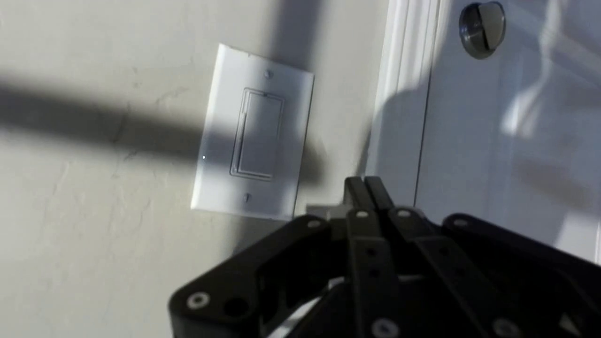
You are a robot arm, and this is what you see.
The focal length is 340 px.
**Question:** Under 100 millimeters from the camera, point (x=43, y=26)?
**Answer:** no

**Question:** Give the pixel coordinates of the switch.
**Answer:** (x=259, y=134)

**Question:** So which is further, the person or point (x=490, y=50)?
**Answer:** no person visible

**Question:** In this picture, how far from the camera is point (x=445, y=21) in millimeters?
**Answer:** 362

